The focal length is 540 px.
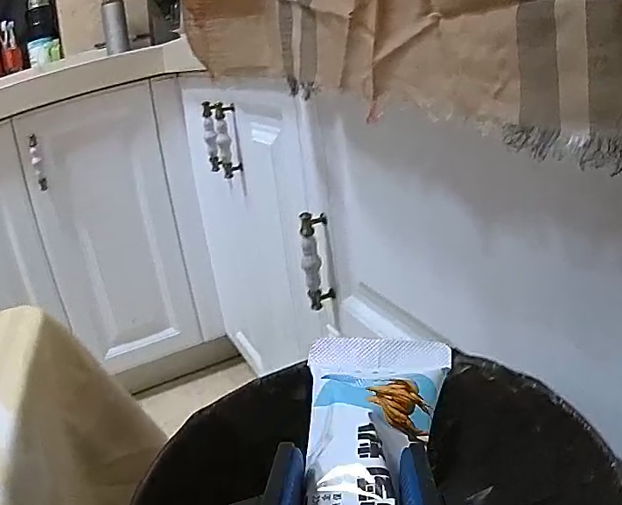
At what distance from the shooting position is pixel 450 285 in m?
0.421

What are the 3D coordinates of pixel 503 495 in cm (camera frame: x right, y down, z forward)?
(12.9, 16.2, 31.9)

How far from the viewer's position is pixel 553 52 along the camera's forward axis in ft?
0.708

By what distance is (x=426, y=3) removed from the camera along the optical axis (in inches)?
11.00

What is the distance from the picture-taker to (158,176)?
3.677 ft

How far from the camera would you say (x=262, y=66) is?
1.683ft

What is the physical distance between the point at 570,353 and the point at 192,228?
0.987 m

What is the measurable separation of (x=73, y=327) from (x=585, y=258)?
1111 millimetres

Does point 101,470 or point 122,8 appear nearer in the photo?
point 101,470

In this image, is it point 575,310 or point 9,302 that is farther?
point 9,302

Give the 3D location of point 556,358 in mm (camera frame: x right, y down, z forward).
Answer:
(164, 68, 328)

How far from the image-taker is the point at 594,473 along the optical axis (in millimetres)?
249

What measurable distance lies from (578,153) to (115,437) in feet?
1.179

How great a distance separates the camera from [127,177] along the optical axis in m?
1.089

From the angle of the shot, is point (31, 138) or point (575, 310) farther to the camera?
point (31, 138)

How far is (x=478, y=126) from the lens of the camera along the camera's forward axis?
26.8 centimetres

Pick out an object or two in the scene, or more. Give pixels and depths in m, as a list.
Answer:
- countertop (17,90): 0.909 m

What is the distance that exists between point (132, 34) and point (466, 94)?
144.5 centimetres
